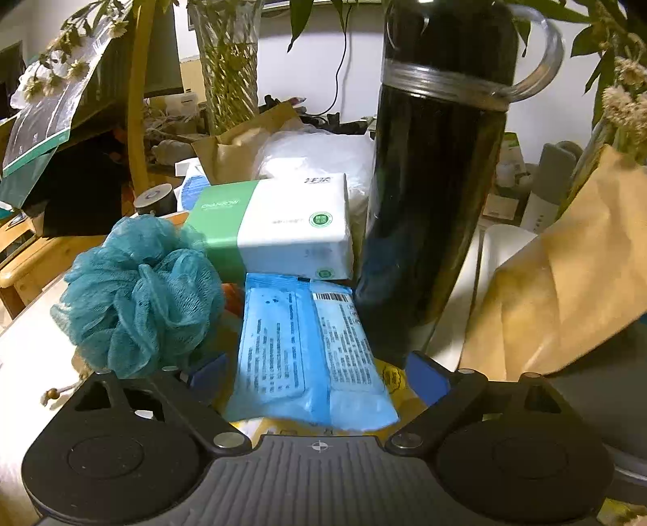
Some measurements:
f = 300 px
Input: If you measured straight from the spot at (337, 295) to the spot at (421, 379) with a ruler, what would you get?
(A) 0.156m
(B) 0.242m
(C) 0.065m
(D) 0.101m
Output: D
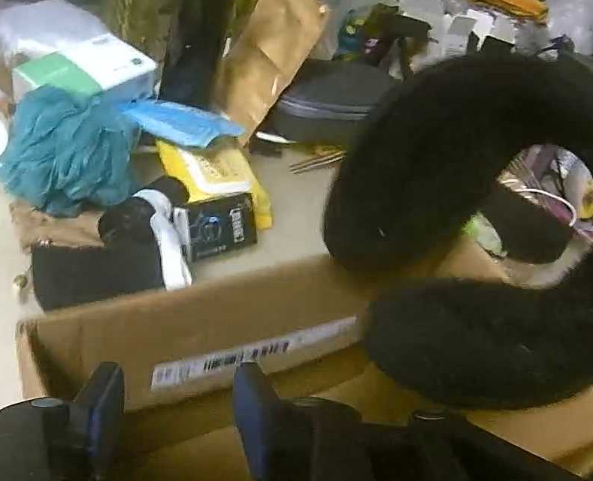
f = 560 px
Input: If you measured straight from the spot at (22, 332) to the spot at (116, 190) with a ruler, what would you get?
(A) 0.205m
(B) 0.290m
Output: B
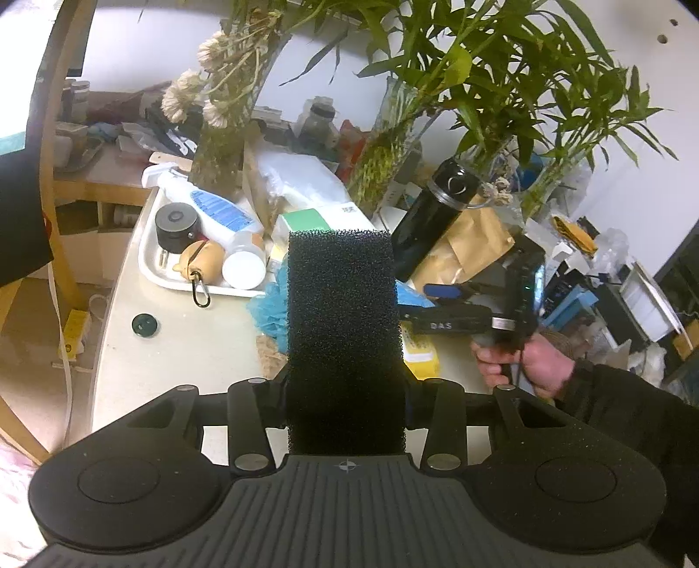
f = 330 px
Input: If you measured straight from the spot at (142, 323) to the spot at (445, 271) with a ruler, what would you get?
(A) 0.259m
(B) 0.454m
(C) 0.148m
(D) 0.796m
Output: B
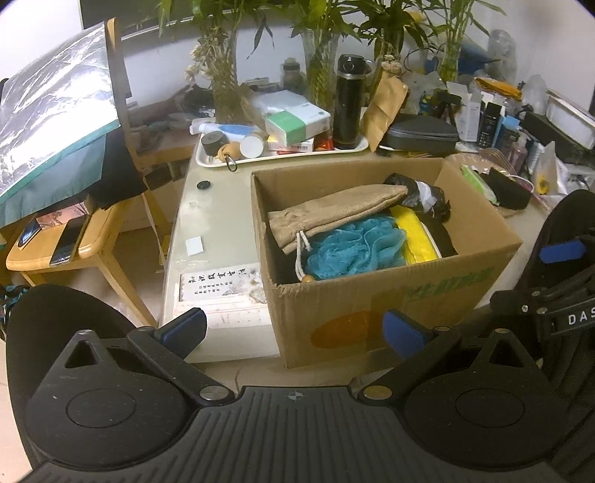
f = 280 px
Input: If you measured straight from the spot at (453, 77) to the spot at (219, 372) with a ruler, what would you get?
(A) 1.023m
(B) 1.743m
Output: A
